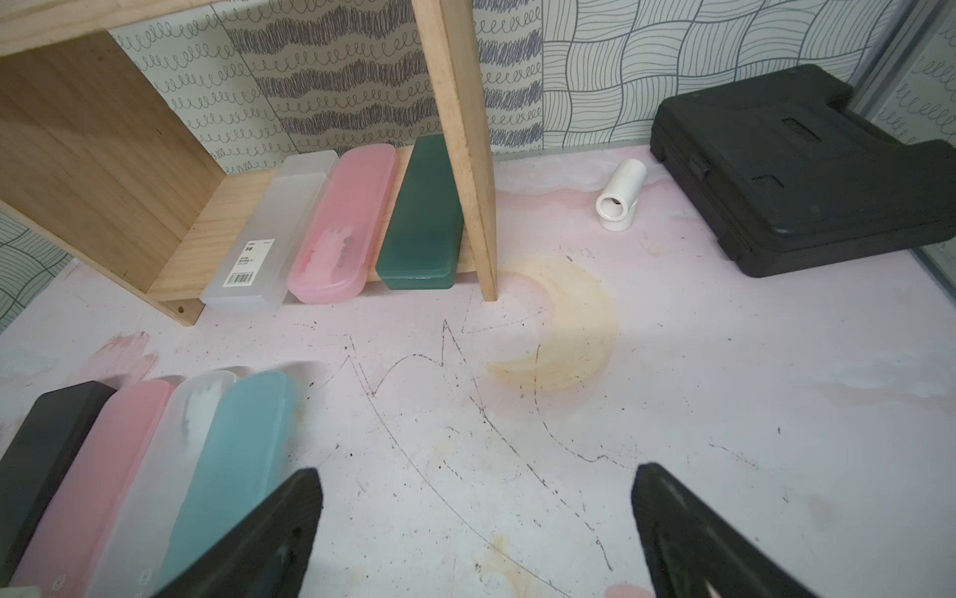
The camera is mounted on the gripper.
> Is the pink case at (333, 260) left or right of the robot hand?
Left.
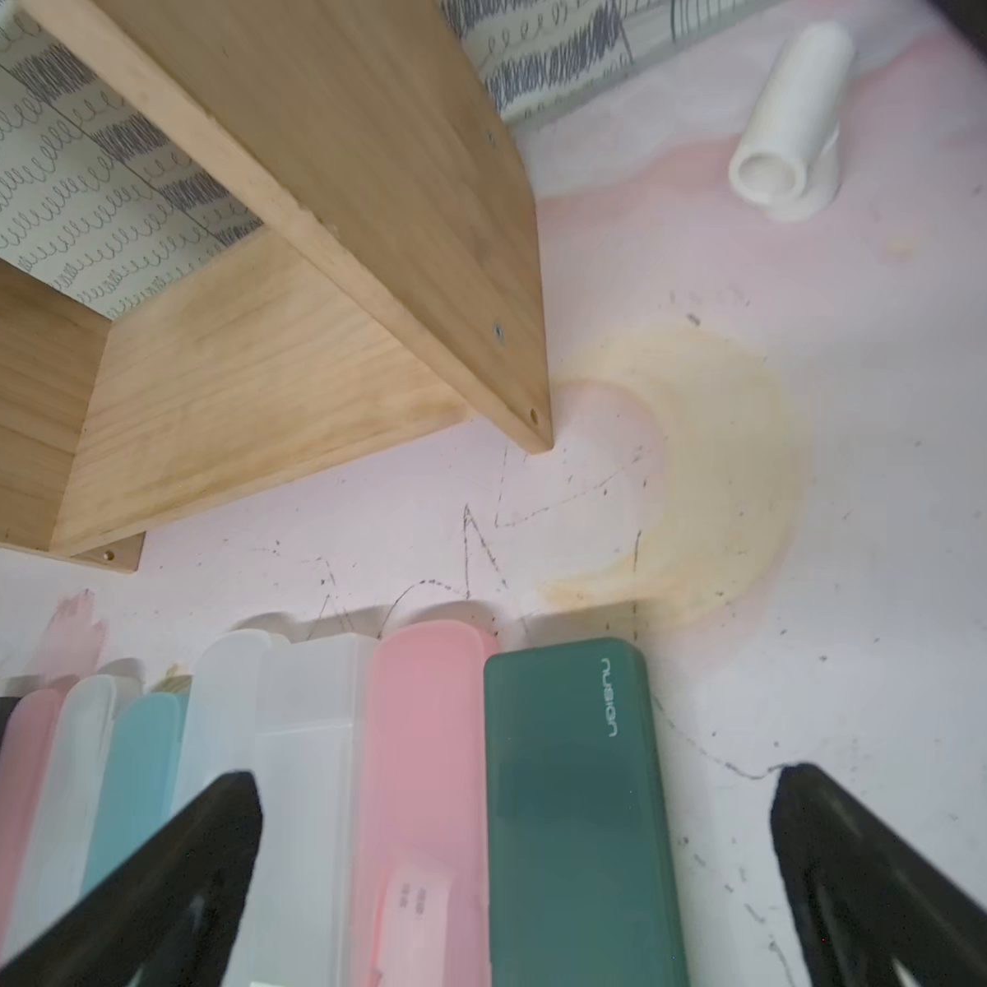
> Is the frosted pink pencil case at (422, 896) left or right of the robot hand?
Left.
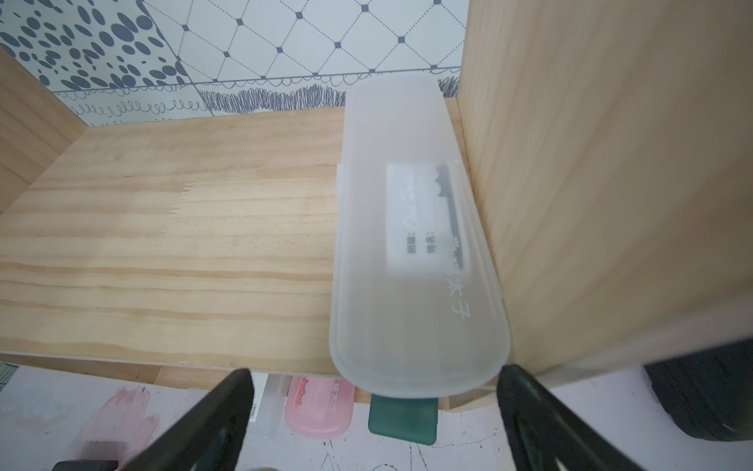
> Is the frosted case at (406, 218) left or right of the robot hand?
Right.
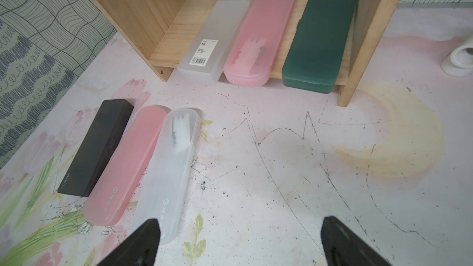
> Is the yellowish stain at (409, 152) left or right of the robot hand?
Right.
